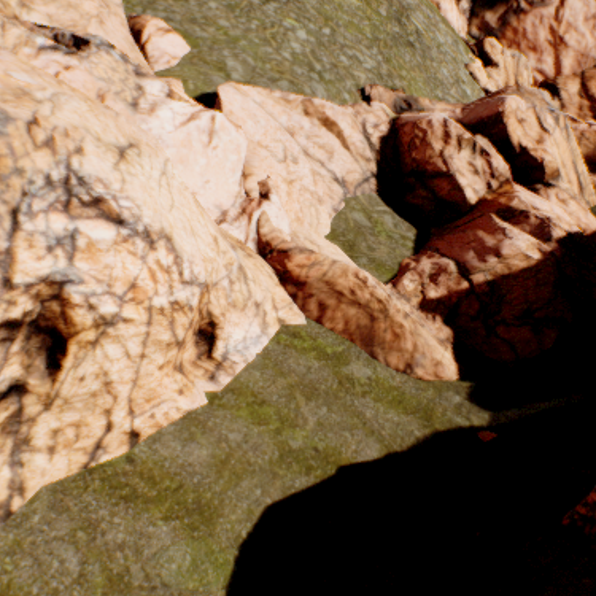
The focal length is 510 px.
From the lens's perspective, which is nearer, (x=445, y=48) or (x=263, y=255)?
(x=263, y=255)

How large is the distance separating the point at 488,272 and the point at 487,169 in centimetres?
778

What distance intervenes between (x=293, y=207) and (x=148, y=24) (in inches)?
474

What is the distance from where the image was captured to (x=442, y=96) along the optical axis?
3734cm

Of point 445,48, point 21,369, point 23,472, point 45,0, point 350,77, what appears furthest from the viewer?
point 445,48

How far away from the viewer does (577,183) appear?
28.5 meters

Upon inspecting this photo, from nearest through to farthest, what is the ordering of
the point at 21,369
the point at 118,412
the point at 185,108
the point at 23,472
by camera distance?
the point at 21,369, the point at 23,472, the point at 118,412, the point at 185,108

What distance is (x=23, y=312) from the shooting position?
918 cm

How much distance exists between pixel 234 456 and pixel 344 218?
12.6m

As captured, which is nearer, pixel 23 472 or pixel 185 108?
pixel 23 472

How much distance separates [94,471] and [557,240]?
1811cm

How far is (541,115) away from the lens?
26.6 meters

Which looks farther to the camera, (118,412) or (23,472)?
(118,412)

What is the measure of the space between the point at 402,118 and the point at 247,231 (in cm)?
1325

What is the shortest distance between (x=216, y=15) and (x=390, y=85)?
11733 millimetres

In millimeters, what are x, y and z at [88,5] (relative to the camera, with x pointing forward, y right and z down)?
(21570, -8612, -12251)

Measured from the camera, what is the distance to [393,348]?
16086mm

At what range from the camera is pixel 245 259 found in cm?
1603

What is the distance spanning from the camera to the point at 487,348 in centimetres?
1738

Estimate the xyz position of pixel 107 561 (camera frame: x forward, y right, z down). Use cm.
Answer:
(1021, -344, 483)

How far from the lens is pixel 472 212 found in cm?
2291

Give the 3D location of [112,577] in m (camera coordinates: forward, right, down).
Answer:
(10.03, -3.29, 5.03)

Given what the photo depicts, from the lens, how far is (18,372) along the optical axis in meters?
9.65
